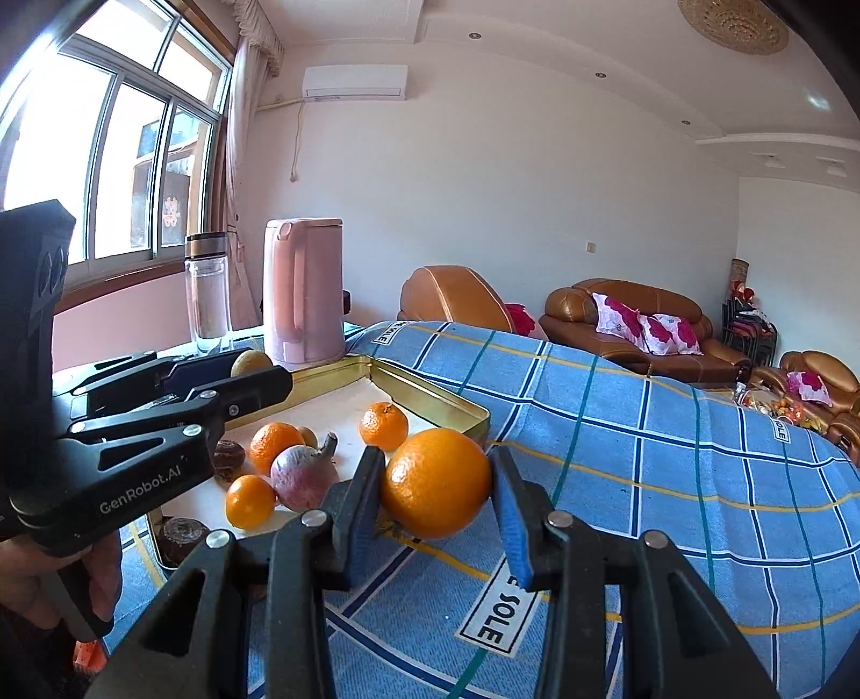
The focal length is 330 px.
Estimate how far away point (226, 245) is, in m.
0.356
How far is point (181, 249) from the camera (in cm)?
141.7
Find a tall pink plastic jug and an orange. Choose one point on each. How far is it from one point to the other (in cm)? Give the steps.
Tall pink plastic jug: at (302, 263), depth ≈ 40.8 cm
Orange: at (437, 482), depth ≈ 9.7 cm
Offset in the image plane ≈ 25.3 cm
Depth offset = 40.8 - 9.7 = 31.1 cm
Straight-line distance = sqrt(offset in the image plane^2 + depth offset^2) = sqrt(25.3^2 + 31.1^2) = 40.1 cm
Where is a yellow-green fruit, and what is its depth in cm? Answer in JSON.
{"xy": [252, 360], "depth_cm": 14.9}
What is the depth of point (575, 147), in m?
2.198
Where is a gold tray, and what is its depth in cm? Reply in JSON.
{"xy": [434, 404], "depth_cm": 34.7}
